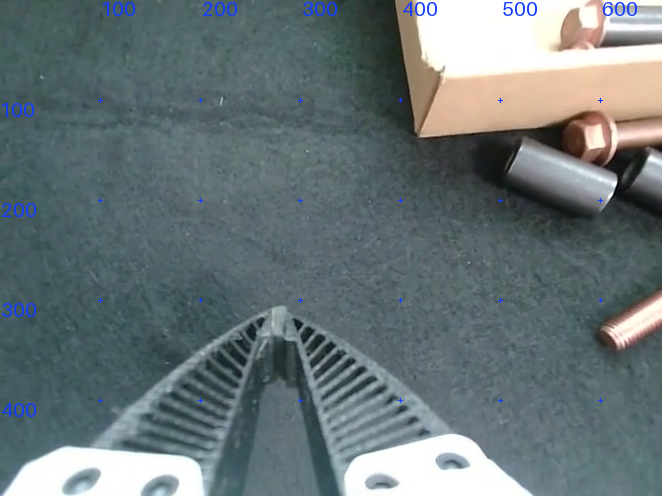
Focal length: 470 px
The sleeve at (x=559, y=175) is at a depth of 219 mm.
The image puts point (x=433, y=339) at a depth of 209 mm.
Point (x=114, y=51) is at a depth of 271 mm.
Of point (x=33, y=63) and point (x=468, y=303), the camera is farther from point (x=33, y=63).
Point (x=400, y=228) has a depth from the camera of 228 mm.
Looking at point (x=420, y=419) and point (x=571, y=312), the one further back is point (x=571, y=312).
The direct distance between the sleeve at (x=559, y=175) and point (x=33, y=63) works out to 293 mm.
